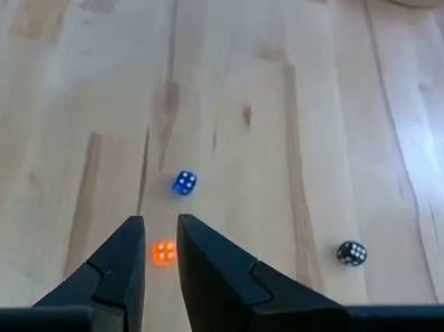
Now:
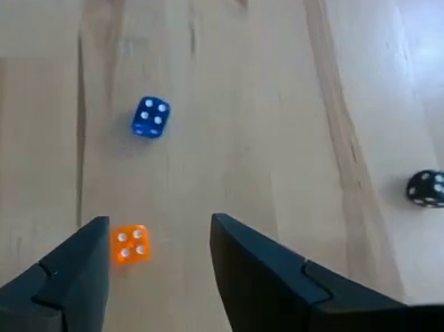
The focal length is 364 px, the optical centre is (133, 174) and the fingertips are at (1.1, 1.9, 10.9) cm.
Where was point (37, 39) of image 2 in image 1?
[123, 127]
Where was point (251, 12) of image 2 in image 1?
[252, 130]
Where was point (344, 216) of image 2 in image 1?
[295, 262]
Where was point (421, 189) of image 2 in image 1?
[344, 253]
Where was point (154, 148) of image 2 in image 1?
[184, 201]
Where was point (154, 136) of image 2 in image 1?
[185, 194]
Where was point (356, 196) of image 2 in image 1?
[304, 250]
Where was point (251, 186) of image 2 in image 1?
[239, 233]
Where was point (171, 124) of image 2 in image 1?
[196, 189]
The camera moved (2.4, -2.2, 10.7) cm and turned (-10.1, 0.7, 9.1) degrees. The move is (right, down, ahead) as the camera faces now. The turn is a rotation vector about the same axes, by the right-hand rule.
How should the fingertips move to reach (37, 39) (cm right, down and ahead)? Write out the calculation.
In image 1: (123, 127)
Lens distortion: small
Corrected for the turn = (123, 127) rotated by (10.1, -0.7, -9.1) degrees = (105, 62)
Shift in x = 105 − 37 = 68 px
Pixels from centre = 105 − 133 = -28 px
Depth = (focal length × move right − pixels from centre × move ahead) / shift = (364 × 2.4 − (-28) × 10.7) / 68 = (873.6 − (-299.6)) / 68 = 1173.2 / 68 = 17.3 cm
Right of the camera = (x − centre x) × depth / focal length = (37 − 133) × 17.3 / 364 = -4.6 cm
Down from the camera = (y − centre y) × depth / focal length = (39 − 174) × 17.3 / 364 = -6.4 cm
Offset = (right, down, depth) − fingertips = (-4.6, -6.4, 17.3) − (1.1, 1.9, 10.9) = (-5.7, -8.3, 6.4) cm
Between the fingers? no
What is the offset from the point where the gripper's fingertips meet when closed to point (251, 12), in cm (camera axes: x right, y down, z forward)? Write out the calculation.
In image 1: (252, 130)
Lens distortion: small
Corrected for the turn = (252, 130) rotated by (10.1, -0.7, -9.1) degrees = (238, 44)
Shift in y = 44 − 12 = 32 px
Pixels from centre = 44 − 174 = -130 px
Depth = (focal length × move down − pixels from centre × move ahead) / shift = (364 × (-2.2) − (-130) × 10.7) / 32 = (-800.8 − (-1391)) / 32 = 590.2 / 32 = 18.4 cm
Right of the camera = (x − centre x) × depth / focal length = (251 − 133) × 18.4 / 364 = 6.0 cm
Down from the camera = (y − centre y) × depth / focal length = (12 − 174) × 18.4 / 364 = -8.2 cm
Offset = (right, down, depth) − fingertips = (6.0, -8.2, 18.4) − (1.1, 1.9, 10.9) = (4.9, -10.1, 7.5) cm
Between the fingers? no
